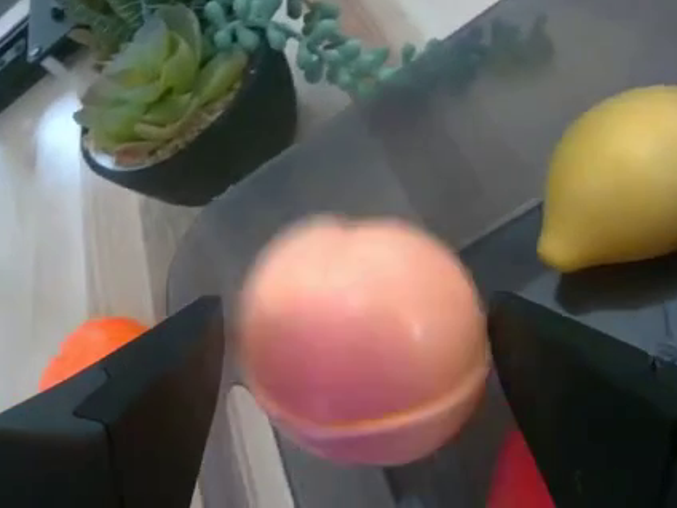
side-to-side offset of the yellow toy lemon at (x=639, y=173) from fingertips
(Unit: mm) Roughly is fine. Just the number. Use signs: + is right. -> 71
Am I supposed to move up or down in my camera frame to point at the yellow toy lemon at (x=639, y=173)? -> up
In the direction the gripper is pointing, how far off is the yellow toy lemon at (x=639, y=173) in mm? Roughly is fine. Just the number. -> 28
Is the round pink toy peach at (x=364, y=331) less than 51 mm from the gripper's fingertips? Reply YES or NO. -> YES
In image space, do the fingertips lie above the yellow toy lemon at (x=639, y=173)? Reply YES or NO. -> NO
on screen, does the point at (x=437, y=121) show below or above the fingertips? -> above
